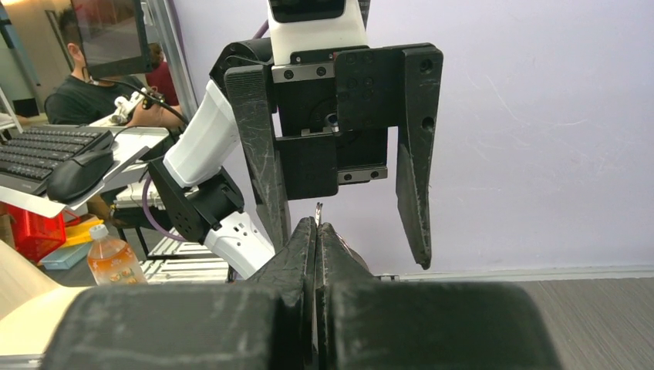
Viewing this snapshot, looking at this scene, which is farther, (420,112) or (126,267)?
(126,267)

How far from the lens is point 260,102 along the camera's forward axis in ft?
0.604

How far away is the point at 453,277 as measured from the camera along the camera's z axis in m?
0.753

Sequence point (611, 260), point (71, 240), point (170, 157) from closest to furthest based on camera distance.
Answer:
point (170, 157) < point (611, 260) < point (71, 240)

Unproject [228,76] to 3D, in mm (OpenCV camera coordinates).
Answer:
(-51, -61, 179)

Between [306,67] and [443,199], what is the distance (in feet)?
1.908

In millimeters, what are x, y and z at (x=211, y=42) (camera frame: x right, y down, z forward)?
(-206, -271, 614)

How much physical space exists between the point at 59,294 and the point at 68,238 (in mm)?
1451

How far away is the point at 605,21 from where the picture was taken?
53.6cm

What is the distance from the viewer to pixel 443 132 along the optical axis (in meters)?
0.643

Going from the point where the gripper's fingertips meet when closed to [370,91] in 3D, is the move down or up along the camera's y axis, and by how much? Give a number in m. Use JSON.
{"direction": "up", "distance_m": 0.077}

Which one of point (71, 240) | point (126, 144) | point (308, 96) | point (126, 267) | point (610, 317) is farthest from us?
point (71, 240)

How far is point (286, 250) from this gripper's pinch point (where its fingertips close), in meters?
0.044

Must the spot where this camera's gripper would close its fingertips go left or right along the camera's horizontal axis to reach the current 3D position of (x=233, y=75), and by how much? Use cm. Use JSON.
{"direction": "left", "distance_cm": 4.5}

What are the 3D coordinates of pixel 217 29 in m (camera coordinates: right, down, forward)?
(-0.191, -0.290, 0.603)

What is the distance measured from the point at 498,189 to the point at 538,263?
0.727ft

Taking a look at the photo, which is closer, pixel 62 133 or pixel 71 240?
pixel 62 133

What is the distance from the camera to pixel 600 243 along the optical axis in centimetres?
71.4

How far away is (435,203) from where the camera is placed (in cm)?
71.1

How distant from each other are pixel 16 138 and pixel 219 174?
50.5 centimetres

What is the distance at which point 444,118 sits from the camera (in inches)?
24.85

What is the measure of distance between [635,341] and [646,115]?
1.276ft

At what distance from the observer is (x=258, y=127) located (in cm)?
18.7

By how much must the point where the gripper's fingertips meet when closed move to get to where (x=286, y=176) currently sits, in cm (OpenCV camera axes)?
(-2.2, -2.7, 8.1)

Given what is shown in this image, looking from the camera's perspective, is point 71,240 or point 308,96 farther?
point 71,240

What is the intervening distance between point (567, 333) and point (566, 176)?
0.970 feet

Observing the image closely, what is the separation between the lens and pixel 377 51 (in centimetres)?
18.8
